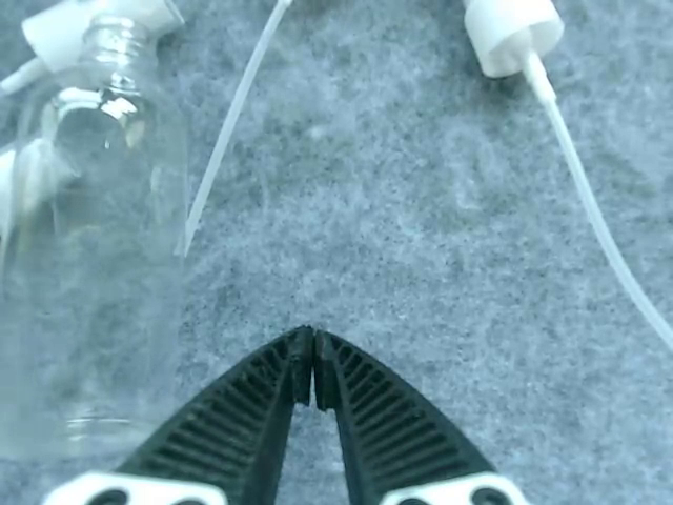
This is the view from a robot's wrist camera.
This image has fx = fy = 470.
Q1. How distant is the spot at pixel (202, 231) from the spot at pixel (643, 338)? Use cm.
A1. 12.7

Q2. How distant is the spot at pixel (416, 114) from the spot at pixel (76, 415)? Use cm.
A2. 13.0

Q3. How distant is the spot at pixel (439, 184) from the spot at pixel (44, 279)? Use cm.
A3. 11.6

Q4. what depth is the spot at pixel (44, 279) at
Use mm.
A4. 135

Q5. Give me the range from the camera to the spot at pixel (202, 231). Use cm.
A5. 14.0

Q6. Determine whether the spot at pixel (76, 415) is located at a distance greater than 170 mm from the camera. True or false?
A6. false

